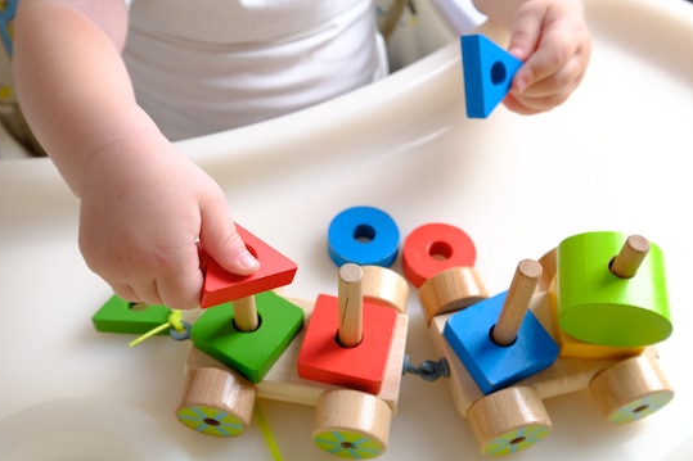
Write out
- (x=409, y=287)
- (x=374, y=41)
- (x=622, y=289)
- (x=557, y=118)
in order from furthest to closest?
(x=374, y=41)
(x=557, y=118)
(x=409, y=287)
(x=622, y=289)

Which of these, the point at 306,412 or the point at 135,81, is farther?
the point at 135,81

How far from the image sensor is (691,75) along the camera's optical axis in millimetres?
635

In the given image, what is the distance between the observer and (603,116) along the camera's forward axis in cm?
61

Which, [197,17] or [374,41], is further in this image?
[374,41]

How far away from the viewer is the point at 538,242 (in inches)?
20.8

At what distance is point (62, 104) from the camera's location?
43 centimetres

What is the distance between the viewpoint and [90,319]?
19.0 inches

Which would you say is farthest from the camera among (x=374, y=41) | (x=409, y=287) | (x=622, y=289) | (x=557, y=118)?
(x=374, y=41)

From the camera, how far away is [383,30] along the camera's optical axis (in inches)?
33.7

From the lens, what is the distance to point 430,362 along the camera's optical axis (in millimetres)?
451

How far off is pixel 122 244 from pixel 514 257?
0.28m

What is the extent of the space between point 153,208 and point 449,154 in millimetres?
274

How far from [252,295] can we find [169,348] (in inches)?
3.5

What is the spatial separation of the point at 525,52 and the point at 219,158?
24 centimetres

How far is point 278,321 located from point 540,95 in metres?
0.27

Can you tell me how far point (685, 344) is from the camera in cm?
47

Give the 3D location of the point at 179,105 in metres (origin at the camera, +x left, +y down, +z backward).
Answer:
(0.16, -0.12, -0.70)

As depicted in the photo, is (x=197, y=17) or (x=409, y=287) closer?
(x=409, y=287)

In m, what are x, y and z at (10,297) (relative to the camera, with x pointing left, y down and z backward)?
(0.23, 0.05, -0.49)

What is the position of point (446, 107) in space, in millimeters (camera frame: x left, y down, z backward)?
(-83, -102, -601)

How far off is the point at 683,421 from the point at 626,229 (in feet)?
0.49

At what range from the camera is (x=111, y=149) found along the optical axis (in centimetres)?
41
